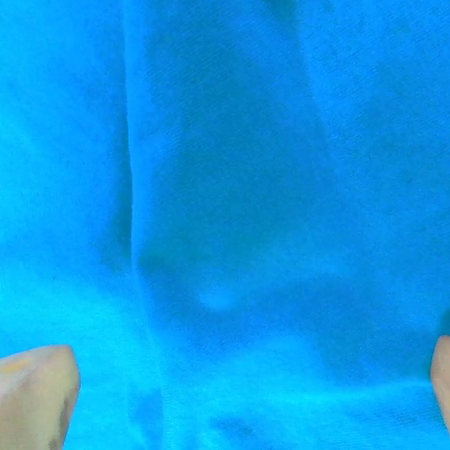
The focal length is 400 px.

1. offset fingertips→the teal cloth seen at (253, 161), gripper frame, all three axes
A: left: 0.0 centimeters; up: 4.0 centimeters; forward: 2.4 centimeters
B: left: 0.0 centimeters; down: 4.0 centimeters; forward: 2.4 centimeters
A
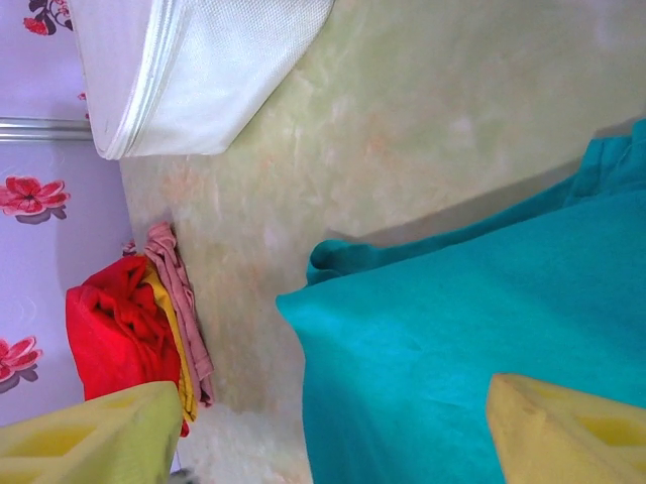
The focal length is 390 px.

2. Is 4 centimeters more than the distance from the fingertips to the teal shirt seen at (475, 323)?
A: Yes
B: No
B
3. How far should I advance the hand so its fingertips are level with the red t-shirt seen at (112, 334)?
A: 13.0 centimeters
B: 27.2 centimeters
B
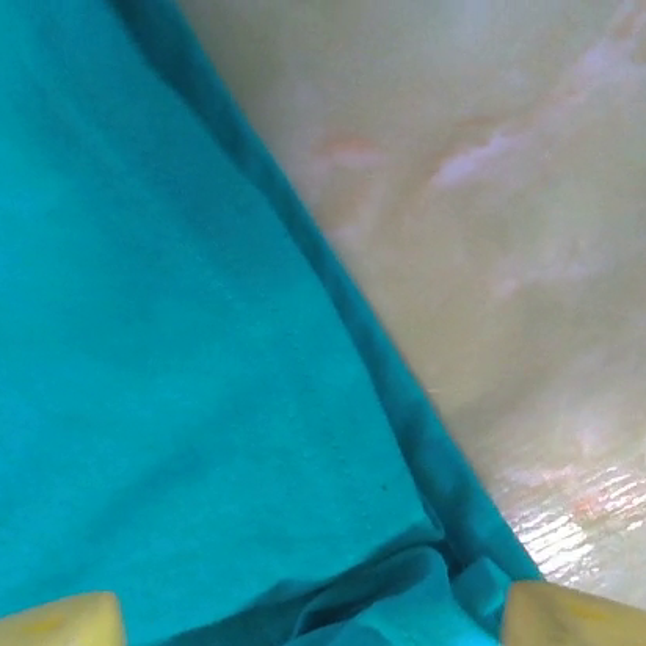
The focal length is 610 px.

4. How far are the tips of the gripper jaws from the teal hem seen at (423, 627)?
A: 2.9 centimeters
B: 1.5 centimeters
A
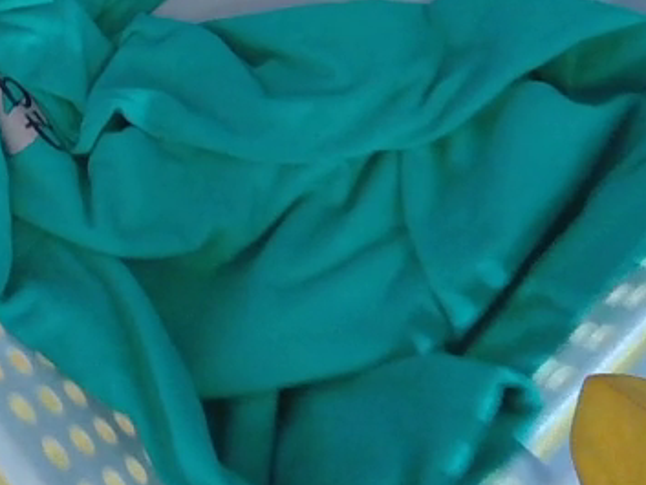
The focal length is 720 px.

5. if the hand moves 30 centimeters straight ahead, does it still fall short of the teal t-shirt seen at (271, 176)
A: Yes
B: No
B
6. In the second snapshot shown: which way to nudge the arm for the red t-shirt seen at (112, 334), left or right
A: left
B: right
A
